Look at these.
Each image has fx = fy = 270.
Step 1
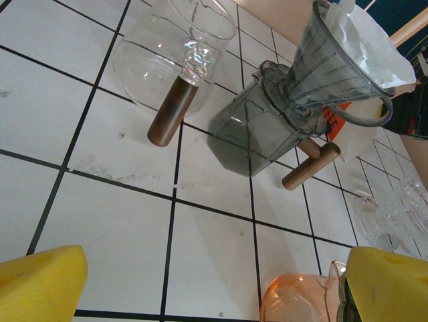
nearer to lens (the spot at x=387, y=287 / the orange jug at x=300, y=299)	spot at x=387, y=287
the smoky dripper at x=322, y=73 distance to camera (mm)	215
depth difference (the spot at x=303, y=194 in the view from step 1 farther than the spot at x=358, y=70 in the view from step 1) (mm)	184
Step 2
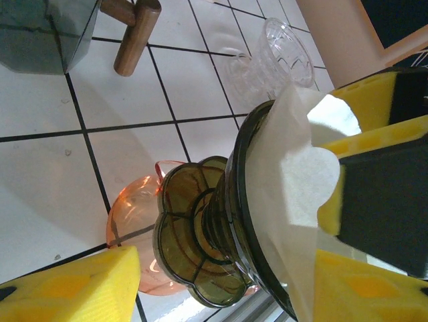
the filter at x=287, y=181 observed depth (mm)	86
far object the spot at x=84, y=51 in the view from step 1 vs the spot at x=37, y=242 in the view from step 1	spot at x=84, y=51 in the view from step 1
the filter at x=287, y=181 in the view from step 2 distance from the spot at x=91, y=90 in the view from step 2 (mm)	228
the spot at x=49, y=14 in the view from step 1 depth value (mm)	281
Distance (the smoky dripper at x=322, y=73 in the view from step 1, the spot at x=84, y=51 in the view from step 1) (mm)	242
